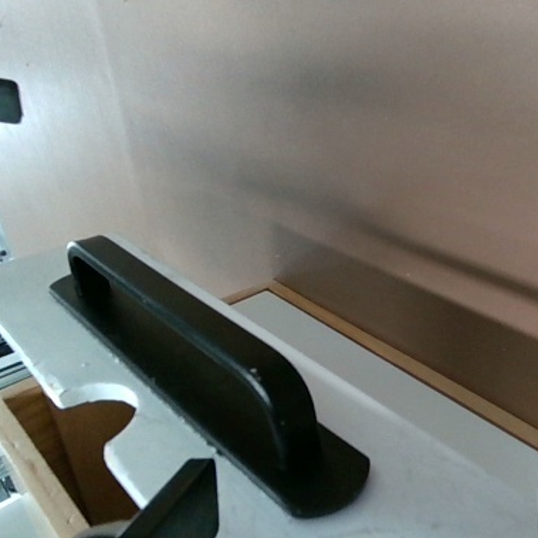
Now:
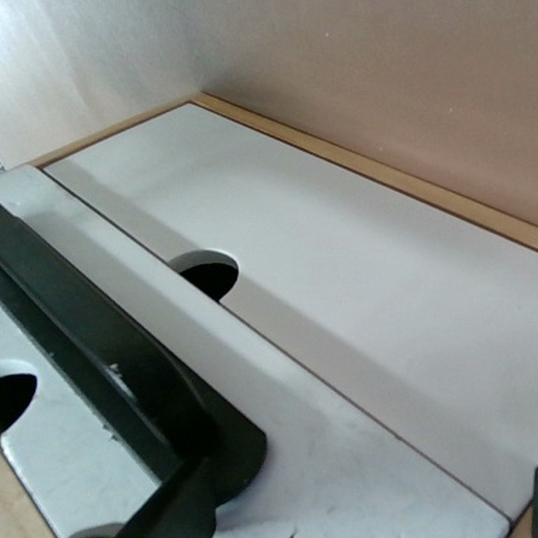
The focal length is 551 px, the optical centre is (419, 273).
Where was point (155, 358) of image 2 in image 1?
moved
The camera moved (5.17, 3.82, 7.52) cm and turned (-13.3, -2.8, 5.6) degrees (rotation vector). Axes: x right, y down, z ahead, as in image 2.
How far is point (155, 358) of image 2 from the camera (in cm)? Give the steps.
In image 1: it moved, so can't triangulate
Estimated depth ≈ 17.5 cm
